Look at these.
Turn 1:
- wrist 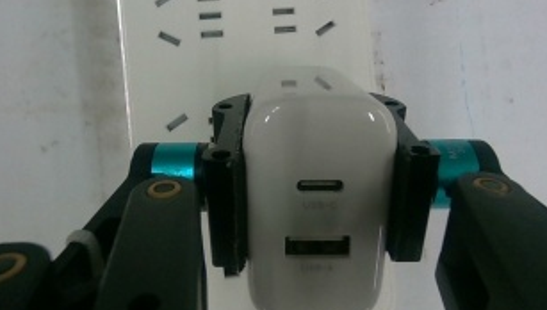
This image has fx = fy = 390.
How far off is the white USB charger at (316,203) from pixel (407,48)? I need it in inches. 4.4 inches
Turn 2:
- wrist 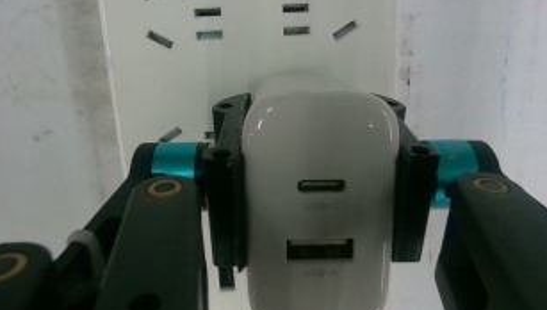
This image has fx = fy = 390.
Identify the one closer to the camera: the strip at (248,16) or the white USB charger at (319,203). the white USB charger
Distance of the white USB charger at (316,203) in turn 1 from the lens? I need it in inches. 3.4 inches
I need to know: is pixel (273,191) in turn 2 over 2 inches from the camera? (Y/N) Y
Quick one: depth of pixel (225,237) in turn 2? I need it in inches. 3.4 inches
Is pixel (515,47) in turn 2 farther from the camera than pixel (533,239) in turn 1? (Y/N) Y
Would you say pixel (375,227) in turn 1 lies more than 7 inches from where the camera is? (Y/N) N
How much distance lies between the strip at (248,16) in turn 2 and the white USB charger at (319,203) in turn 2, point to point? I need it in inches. 2.3 inches
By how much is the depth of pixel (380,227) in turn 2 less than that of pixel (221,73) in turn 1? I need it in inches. 1.7 inches
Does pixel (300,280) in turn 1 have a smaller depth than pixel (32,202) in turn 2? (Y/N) Y
